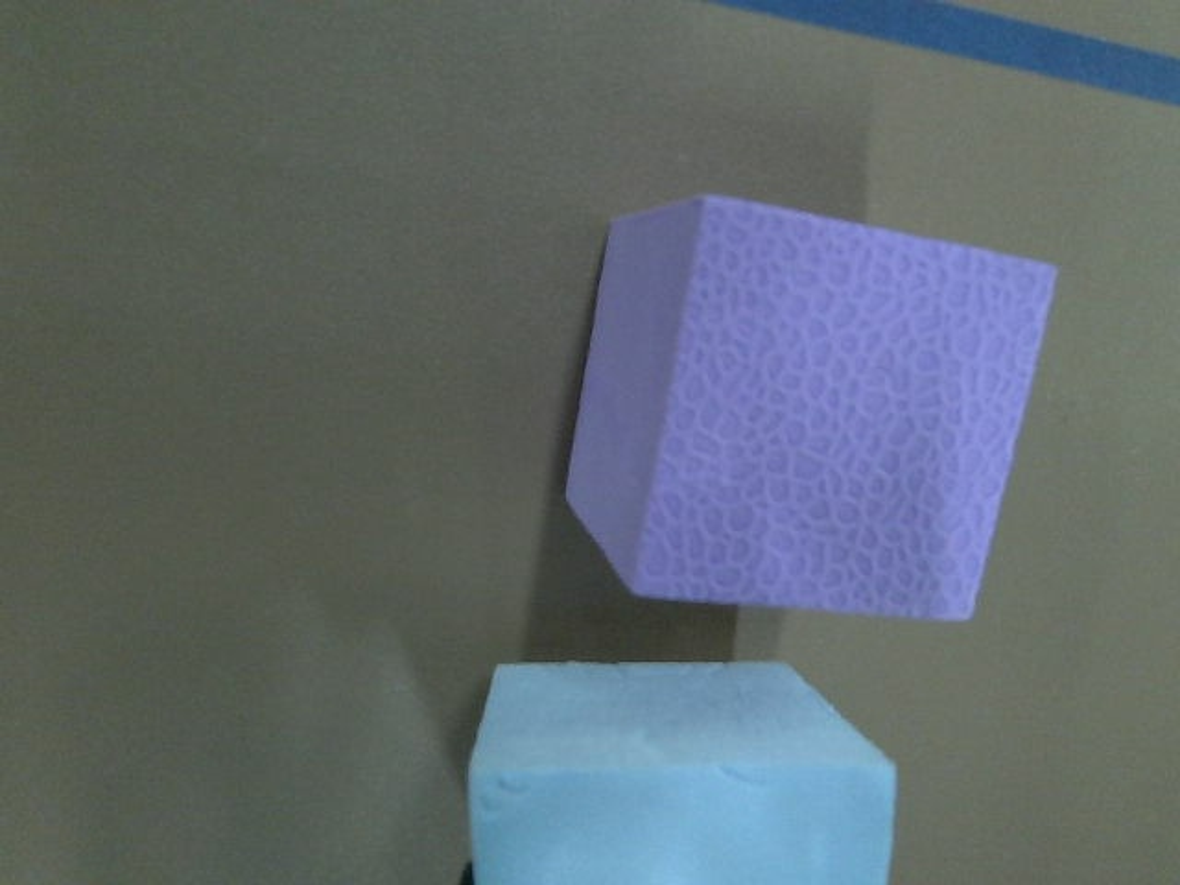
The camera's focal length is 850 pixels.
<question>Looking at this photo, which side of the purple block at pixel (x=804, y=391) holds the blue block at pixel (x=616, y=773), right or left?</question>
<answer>left</answer>
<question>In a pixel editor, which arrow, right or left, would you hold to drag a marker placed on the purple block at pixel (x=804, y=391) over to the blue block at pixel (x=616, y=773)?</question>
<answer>left</answer>
